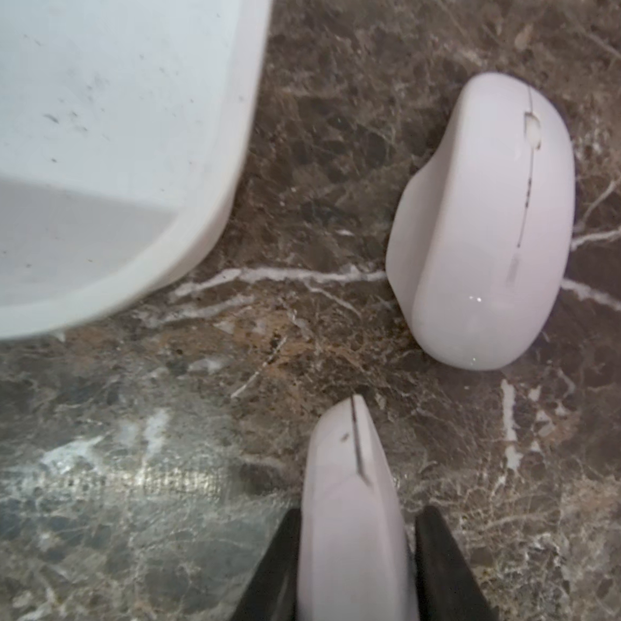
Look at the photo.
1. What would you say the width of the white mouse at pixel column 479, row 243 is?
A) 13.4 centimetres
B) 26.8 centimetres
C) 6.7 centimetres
C)
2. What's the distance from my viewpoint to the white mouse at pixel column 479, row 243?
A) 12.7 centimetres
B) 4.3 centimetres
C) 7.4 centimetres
A)
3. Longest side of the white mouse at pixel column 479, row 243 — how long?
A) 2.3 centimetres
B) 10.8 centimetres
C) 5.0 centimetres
B)
